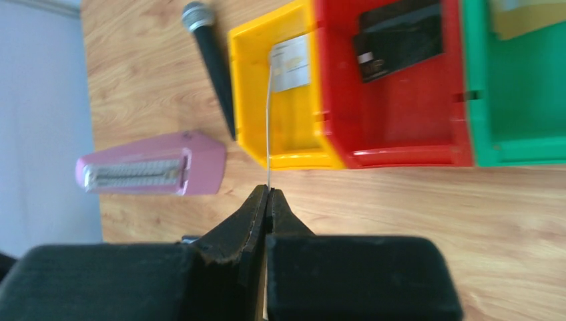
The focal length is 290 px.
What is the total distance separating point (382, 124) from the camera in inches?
12.52

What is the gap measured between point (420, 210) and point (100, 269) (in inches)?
12.83

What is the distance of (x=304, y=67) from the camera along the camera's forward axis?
36.0 centimetres

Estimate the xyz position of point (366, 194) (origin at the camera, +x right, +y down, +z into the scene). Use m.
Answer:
(0.103, 0.042, 0.342)

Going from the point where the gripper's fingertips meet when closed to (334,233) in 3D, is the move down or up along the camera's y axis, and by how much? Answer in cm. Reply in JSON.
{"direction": "down", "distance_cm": 7.8}

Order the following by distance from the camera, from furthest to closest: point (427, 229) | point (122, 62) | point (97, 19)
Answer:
1. point (97, 19)
2. point (122, 62)
3. point (427, 229)

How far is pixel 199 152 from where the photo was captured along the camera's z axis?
0.45m

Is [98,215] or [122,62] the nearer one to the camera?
[122,62]

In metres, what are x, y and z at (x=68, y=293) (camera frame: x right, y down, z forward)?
(-0.023, 0.014, 0.030)

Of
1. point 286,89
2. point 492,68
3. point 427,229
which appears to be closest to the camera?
point 492,68

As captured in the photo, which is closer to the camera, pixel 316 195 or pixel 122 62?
pixel 316 195

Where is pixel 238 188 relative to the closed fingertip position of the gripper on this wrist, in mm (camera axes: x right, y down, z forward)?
(-63, 31, 328)

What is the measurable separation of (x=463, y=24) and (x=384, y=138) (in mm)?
138

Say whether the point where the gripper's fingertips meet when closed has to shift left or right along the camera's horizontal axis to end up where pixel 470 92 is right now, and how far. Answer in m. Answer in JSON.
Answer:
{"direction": "right", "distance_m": 0.142}

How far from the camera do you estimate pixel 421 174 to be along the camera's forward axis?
0.993 feet

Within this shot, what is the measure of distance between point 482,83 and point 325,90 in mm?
125

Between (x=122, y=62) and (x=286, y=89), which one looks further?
(x=122, y=62)

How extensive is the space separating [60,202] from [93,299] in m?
1.02

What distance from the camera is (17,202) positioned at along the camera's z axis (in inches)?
29.85

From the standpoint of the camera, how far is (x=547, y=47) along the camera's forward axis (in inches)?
9.17

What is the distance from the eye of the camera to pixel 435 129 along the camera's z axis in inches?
11.28

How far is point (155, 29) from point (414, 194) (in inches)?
22.92

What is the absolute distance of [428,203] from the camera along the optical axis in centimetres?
30.1

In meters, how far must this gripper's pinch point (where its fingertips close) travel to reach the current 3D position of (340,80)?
0.18

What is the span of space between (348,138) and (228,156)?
0.805ft

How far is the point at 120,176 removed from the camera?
1.284 feet

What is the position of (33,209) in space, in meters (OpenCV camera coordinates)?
(-0.682, 0.140, 0.785)
